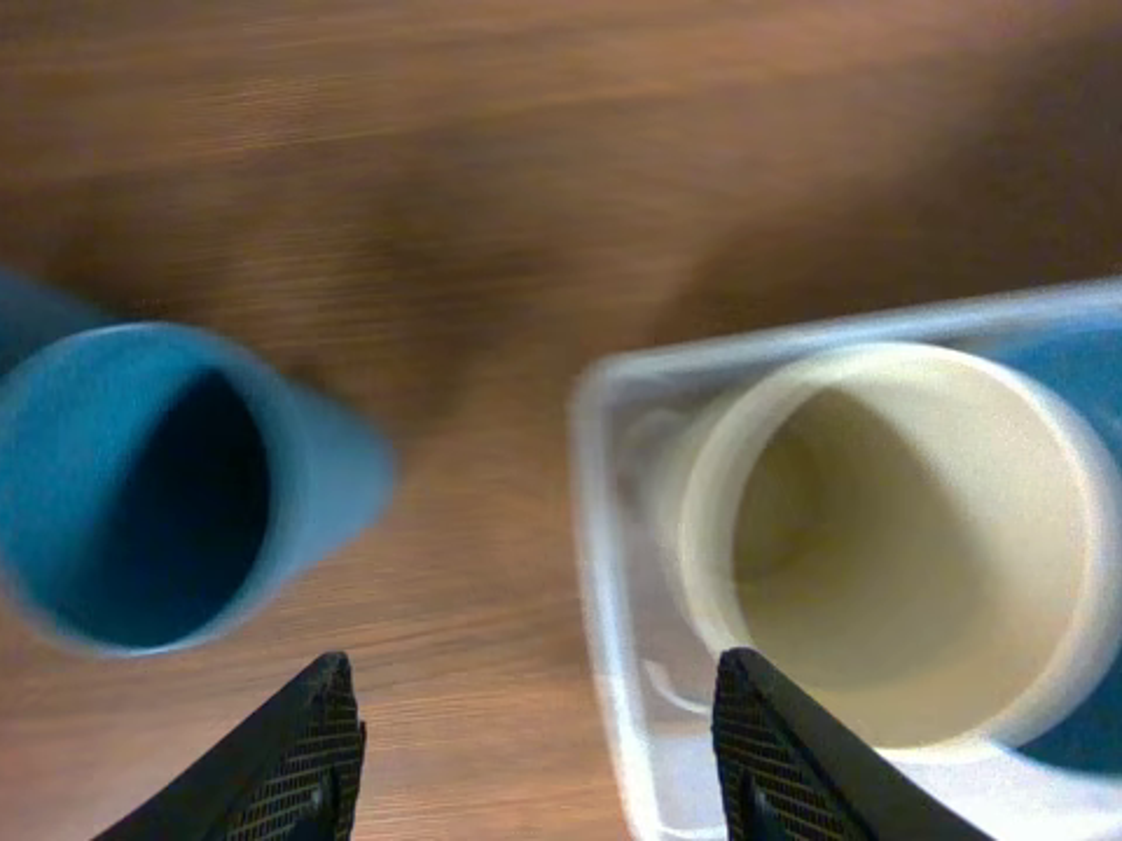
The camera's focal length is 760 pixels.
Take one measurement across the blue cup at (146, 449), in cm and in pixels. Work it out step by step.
Physical size ~ 9.2 cm
Edges: (63, 339), (261, 603)
Apparent size = sqrt((261 - 63)**2 + (603 - 339)**2) = 330 px
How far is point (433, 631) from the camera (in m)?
0.370
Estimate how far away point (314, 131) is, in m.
0.384
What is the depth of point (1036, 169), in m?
0.371
